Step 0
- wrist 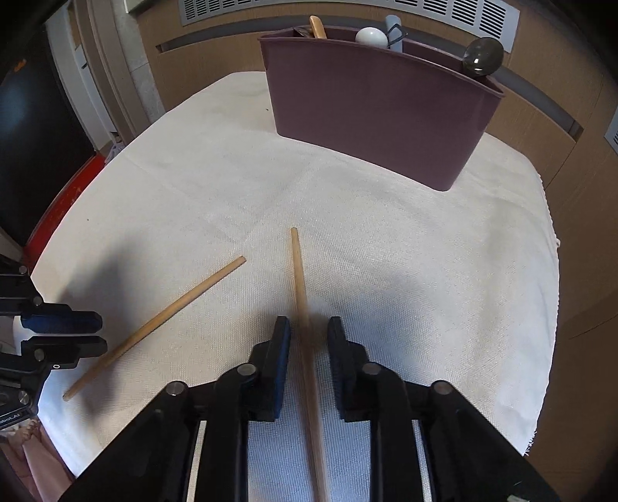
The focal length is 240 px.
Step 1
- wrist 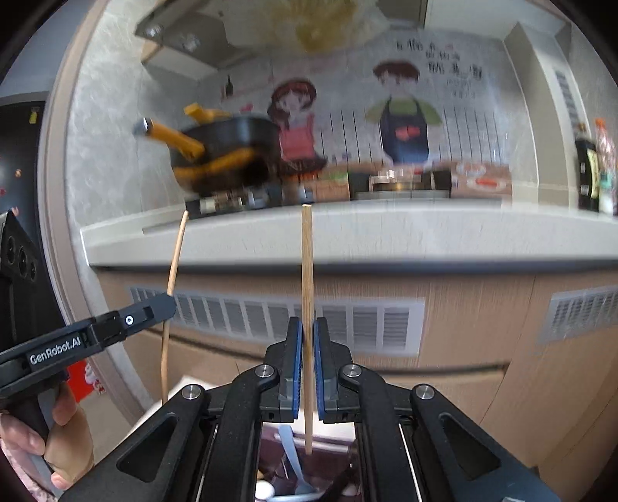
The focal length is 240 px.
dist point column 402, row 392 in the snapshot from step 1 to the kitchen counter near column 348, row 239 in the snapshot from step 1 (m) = 0.174
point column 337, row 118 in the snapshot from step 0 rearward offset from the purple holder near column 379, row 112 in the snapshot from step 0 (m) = 0.023
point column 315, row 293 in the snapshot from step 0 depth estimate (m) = 0.136
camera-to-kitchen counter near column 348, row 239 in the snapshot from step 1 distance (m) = 0.229
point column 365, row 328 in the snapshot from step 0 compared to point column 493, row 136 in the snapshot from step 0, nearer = point column 365, row 328 in the snapshot from step 0
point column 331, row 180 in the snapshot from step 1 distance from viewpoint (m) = 0.780
